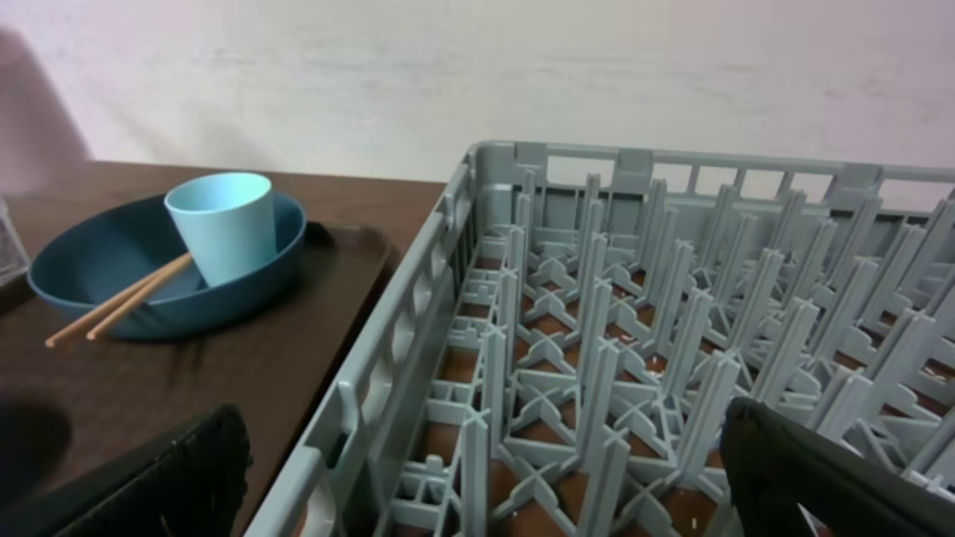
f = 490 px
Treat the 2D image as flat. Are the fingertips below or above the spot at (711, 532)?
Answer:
above
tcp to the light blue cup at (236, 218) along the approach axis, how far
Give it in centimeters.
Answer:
26.6cm
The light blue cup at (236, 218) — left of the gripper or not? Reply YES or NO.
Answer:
YES
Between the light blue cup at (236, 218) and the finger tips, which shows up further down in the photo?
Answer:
the finger tips
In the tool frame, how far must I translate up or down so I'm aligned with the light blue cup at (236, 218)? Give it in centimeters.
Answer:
down by 4.5cm
